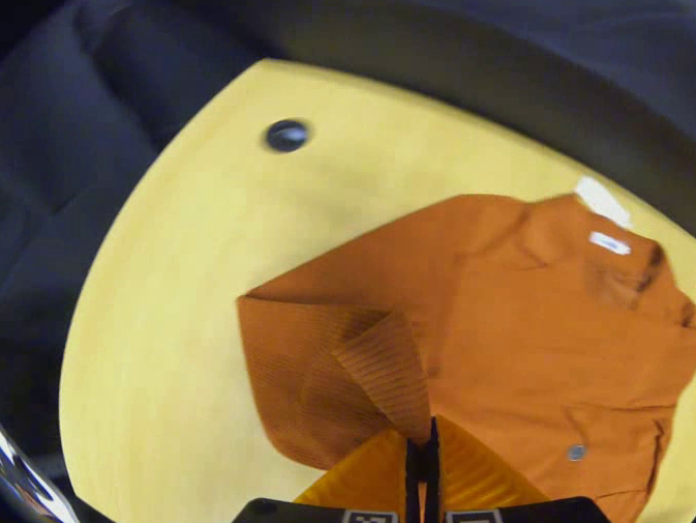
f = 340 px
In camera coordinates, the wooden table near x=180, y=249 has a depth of 31.0 cm.
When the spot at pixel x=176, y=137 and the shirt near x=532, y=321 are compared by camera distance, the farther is the spot at pixel x=176, y=137.
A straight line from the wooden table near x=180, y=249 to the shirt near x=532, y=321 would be 35.9 cm long.
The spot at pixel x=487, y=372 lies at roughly 26.0 cm from the camera.
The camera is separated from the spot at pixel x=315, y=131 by 35.5 cm.
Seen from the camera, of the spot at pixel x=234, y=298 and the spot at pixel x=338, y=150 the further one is the spot at pixel x=338, y=150.
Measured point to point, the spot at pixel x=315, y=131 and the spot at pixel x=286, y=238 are 15.1 cm apart.
